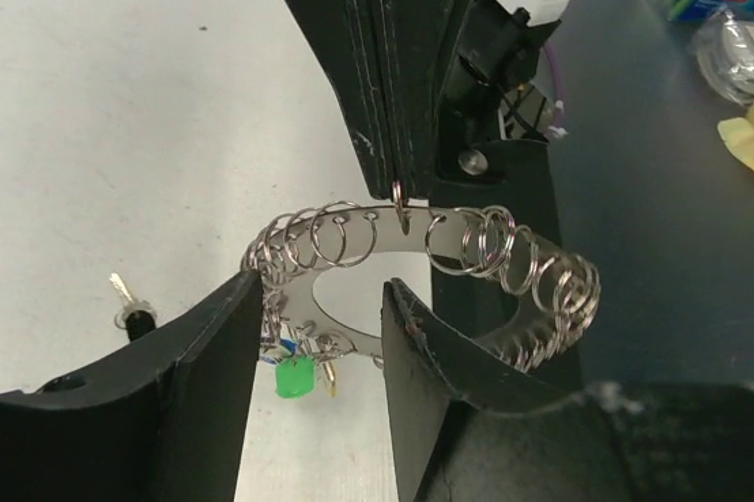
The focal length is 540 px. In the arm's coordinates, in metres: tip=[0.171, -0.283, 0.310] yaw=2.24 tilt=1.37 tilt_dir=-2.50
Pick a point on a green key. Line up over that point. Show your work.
Green key: at (293, 381)
Where the gripper would land: (280, 422)
Error right in the image ≈ 0.008 m
Error up in the image ≈ 0.027 m
Image right, in the arm's axes = (cos(yaw), sin(yaw)) = (cos(2.24), sin(2.24)) = (-0.620, 0.784)
Image up, in the arm's axes = (-sin(yaw), cos(yaw)) = (-0.784, -0.620)
Move = error right × image right + error up × image up = 0.008 × (-0.620, 0.784) + 0.027 × (-0.784, -0.620) = (-0.026, -0.010) m
New position = tip + move = (0.171, -0.283) + (-0.026, -0.010) = (0.145, -0.293) m
Distance to move = √((-0.026)² + (-0.010)²) = 0.028 m
Lined up already (within 0.02 m)? 0.028 ≥ 0.02, so no
